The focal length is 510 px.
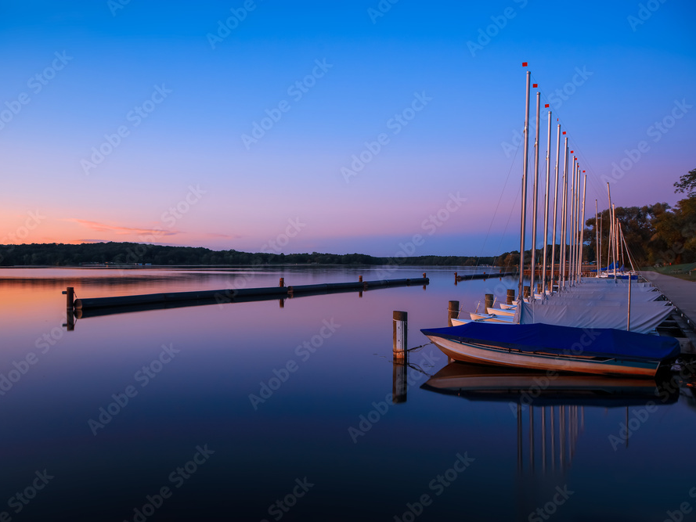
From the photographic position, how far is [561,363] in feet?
44.6

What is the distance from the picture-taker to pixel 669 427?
10.3m

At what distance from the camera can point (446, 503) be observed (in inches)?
279

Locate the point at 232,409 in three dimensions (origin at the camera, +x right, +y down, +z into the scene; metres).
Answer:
(-2.53, 3.25, 11.05)

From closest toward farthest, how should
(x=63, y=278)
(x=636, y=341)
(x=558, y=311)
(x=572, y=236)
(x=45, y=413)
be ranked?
(x=45, y=413) → (x=636, y=341) → (x=558, y=311) → (x=572, y=236) → (x=63, y=278)

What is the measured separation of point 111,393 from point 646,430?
38.7ft

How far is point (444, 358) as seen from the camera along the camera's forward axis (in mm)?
16969

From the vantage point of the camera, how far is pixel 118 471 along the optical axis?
773 centimetres

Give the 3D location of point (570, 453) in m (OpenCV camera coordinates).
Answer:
(3.82, 3.32, 8.91)

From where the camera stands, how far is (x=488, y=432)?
390 inches

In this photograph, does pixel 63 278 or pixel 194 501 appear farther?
pixel 63 278

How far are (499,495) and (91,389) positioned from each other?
10099 mm

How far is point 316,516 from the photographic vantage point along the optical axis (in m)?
6.59

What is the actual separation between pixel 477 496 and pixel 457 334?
24.8 feet

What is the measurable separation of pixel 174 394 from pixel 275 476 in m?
5.47

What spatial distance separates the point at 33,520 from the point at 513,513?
622cm

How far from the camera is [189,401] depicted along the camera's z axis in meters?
11.6

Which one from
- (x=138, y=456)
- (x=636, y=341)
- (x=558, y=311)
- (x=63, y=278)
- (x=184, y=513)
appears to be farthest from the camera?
(x=63, y=278)

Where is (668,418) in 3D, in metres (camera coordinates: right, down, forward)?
(6.64, 3.27, 10.80)

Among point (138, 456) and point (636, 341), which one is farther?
point (636, 341)

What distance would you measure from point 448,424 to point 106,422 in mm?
6865

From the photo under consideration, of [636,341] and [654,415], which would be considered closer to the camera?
[654,415]

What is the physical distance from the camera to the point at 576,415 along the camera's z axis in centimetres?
1088
